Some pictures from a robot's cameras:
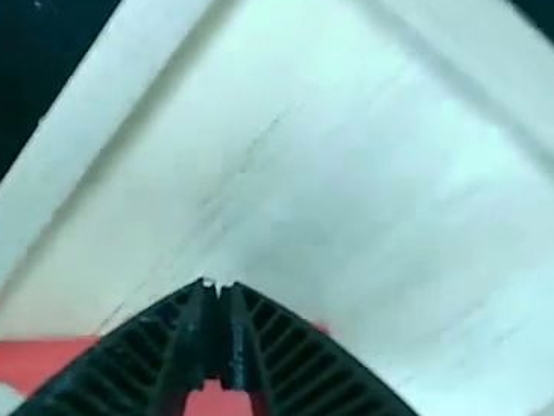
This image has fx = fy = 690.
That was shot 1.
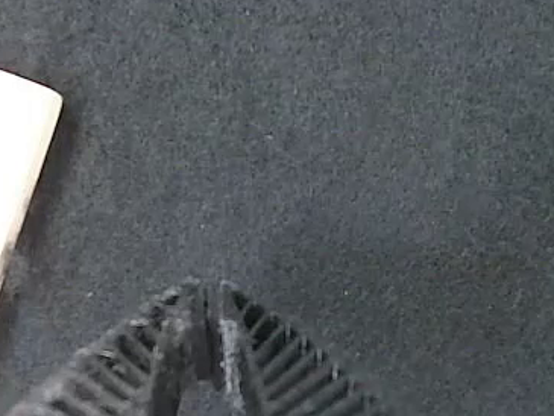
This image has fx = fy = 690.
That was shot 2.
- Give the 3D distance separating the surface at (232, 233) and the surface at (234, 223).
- 0.2 cm.
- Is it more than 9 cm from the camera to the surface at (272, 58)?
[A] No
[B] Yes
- B
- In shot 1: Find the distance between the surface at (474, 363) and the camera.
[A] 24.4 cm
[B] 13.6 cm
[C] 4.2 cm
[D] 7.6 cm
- B
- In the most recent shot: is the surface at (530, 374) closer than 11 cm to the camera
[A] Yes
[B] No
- B
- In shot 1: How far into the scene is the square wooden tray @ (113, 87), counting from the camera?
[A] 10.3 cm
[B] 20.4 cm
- A
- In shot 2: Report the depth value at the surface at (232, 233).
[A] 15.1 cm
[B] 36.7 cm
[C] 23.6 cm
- A
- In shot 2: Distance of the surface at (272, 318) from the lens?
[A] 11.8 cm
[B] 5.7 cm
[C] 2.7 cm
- A
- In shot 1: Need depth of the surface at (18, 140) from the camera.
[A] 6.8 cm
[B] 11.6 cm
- B
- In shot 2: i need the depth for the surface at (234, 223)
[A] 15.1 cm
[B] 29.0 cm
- A
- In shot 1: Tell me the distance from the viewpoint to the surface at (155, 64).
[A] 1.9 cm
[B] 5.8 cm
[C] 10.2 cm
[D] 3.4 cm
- C
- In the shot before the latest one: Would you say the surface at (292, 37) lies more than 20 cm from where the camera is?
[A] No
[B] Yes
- A
